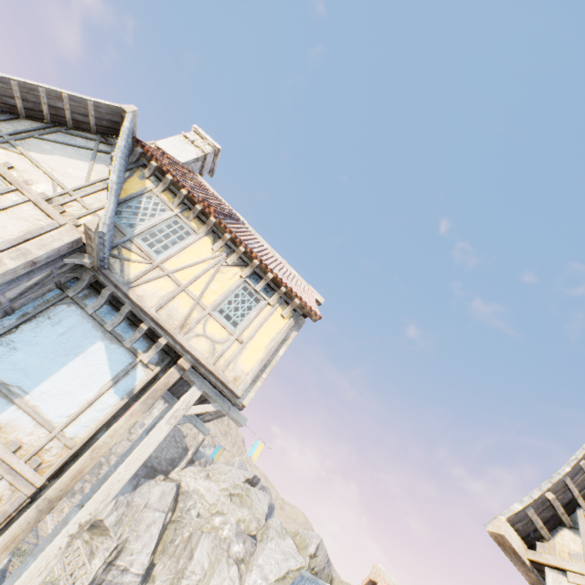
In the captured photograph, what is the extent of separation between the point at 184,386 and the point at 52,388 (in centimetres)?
290

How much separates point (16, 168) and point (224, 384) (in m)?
6.10

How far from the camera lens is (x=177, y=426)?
4028 cm

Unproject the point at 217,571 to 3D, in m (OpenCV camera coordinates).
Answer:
(-7.35, 27.21, 28.50)

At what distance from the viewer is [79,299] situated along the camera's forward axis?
6125 millimetres

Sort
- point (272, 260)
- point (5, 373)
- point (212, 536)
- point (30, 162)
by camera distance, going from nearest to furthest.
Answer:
point (5, 373)
point (30, 162)
point (272, 260)
point (212, 536)

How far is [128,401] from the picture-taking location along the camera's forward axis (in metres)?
5.81

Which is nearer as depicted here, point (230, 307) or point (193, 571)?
point (230, 307)

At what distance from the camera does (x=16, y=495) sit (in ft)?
14.8

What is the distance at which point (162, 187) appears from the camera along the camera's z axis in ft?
25.1

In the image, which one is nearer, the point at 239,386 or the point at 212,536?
the point at 239,386

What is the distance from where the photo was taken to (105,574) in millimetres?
27547

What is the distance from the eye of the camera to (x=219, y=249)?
310 inches

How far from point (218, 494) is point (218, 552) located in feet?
22.6

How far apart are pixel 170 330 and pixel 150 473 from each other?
40.2 metres

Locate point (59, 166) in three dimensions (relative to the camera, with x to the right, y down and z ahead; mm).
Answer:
(-5067, -2738, 6371)

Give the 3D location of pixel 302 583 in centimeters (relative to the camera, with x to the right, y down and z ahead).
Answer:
(42, 1264, 1270)

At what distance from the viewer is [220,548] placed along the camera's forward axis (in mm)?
30500

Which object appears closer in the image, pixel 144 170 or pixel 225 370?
pixel 225 370

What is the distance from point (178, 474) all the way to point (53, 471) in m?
40.3

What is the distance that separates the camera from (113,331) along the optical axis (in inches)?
244

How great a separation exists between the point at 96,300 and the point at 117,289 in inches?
19.4

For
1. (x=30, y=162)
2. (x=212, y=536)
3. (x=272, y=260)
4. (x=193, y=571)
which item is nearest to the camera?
(x=30, y=162)
